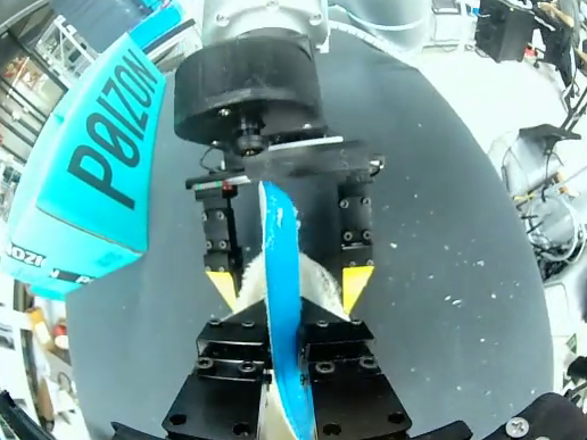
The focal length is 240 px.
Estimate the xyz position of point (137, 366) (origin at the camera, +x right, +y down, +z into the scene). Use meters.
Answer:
(-0.183, 0.176, 0.201)

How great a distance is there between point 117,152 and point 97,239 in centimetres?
11.8

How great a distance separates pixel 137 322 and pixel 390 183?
1.019ft

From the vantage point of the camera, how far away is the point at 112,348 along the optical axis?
0.218 m

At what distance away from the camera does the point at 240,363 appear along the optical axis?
0.237 feet

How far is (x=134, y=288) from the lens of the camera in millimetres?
237

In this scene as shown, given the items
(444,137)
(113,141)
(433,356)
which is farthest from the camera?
(113,141)

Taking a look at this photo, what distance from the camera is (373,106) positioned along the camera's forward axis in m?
0.234

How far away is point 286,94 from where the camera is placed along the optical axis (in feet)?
0.255

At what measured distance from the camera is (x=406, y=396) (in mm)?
135

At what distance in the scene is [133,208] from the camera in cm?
24.4

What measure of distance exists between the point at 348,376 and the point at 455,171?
204mm

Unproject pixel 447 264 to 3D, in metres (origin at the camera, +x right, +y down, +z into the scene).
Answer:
(0.124, 0.036, 0.163)

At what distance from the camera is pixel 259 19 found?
0.293 feet

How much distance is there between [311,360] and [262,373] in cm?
1.8

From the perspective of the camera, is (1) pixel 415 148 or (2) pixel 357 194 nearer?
(2) pixel 357 194

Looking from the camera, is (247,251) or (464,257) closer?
(464,257)

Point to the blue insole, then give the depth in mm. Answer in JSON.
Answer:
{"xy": [280, 265], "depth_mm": 90}
